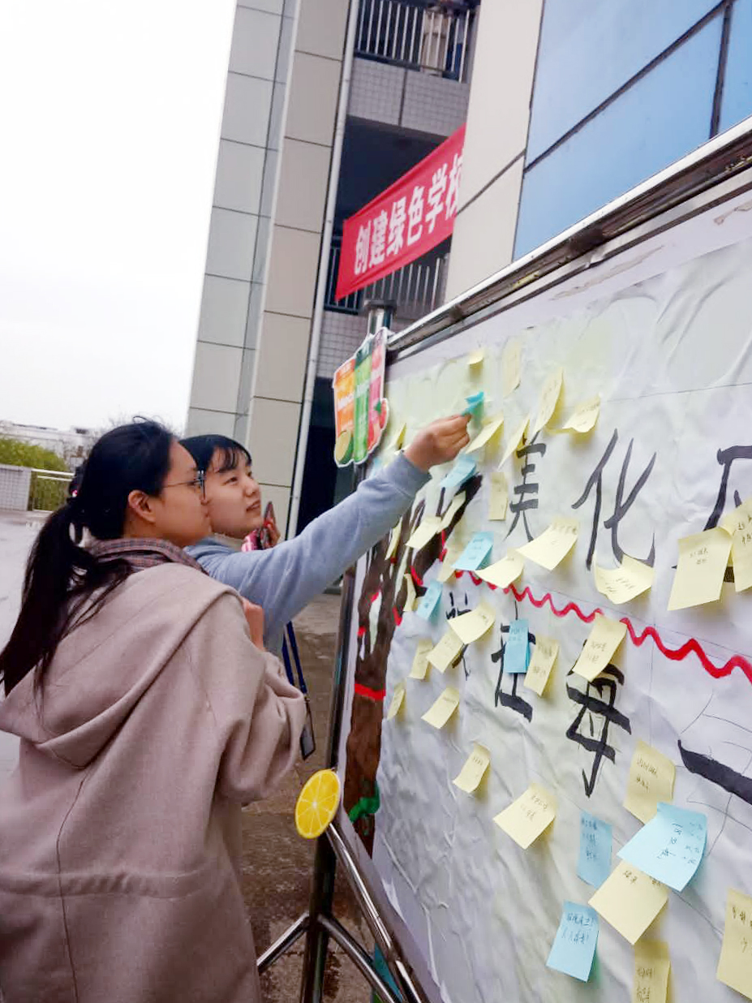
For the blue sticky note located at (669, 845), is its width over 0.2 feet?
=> yes
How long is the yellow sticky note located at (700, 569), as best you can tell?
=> 0.3 feet
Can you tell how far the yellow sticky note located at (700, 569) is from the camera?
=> 3.1 feet
